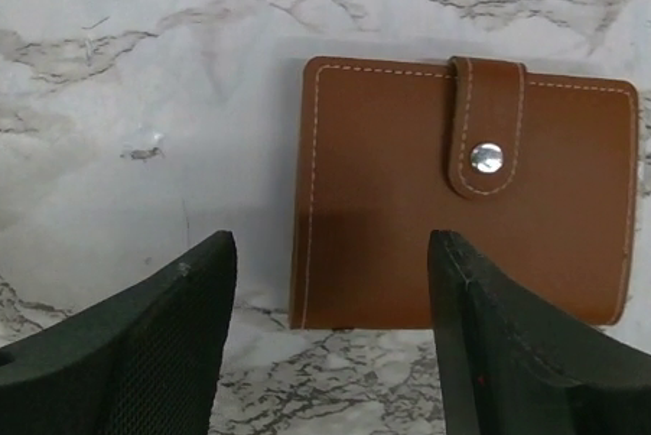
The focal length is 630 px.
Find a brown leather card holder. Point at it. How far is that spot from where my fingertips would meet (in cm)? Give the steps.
Where the fingertips would meet: at (331, 245), depth: about 14.9 cm
Brown leather card holder: at (477, 148), depth: about 17.5 cm
Forward = object depth - fingertip depth = 17.5 - 14.9 = 2.6 cm
Right of the fingertips: about 3.9 cm
Down from the fingertips: about -2.4 cm
Straight-line distance = sqrt(forward^2 + right^2 + down^2) = sqrt(2.6^2 + 3.9^2 + (-2.4)^2) = 5.3 cm
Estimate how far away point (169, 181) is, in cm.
17.9
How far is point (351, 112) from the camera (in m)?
0.171
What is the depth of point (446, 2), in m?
0.191
